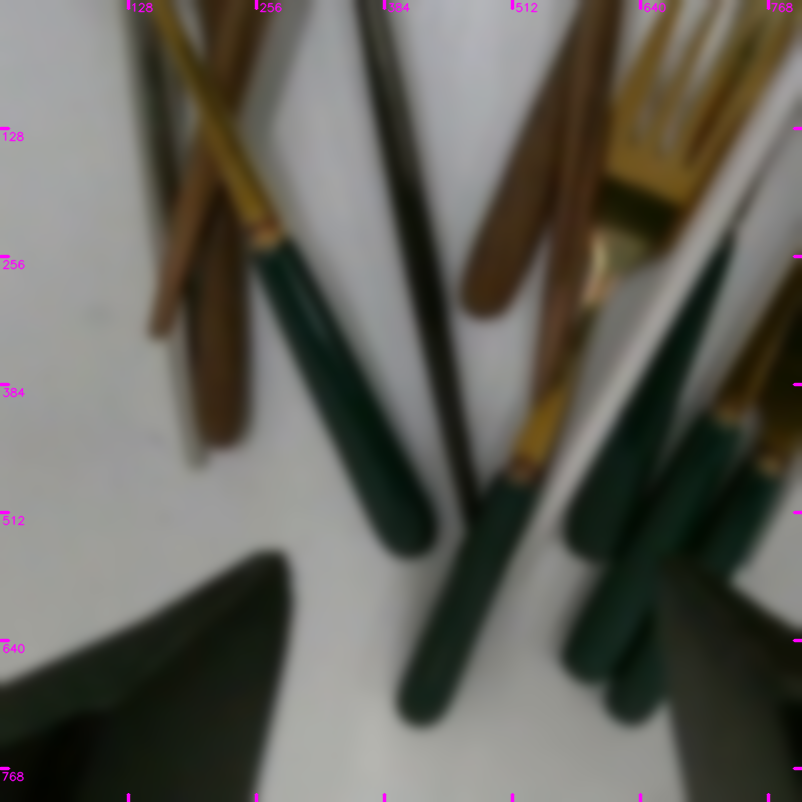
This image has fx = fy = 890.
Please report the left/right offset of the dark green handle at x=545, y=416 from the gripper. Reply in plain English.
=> Close to 16mm to the right.
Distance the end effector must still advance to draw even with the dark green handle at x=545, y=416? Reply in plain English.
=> It's 53mm.
